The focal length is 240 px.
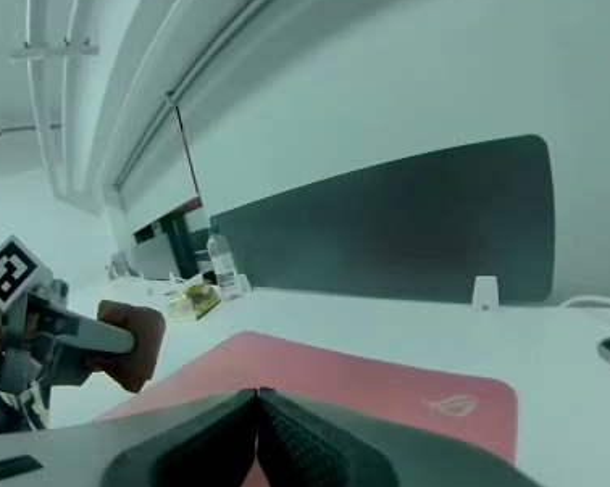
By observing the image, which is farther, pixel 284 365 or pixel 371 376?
pixel 284 365

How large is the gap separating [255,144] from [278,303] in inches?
25.82

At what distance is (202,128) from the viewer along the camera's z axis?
1096mm

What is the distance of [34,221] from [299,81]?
142.05 inches

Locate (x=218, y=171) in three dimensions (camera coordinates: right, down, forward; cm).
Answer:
(-40.4, -35.1, 110.3)

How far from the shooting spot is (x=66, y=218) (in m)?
2.276

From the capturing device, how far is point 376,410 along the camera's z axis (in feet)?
0.725

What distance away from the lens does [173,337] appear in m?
0.474

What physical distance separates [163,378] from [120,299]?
0.998 m

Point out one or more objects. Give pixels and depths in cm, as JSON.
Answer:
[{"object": "small logo", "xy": [451, 403], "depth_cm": 20.5}]

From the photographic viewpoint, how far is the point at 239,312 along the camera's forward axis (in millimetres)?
560

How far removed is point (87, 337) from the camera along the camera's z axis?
0.172 meters

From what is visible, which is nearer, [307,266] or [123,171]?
[307,266]

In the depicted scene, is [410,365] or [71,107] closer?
[410,365]

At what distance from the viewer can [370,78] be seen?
611 mm

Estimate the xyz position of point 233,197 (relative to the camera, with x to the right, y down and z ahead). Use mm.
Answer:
(-325, -216, 1082)

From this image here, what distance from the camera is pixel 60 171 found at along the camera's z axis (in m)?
1.916

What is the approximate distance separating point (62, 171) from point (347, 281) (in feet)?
10.823
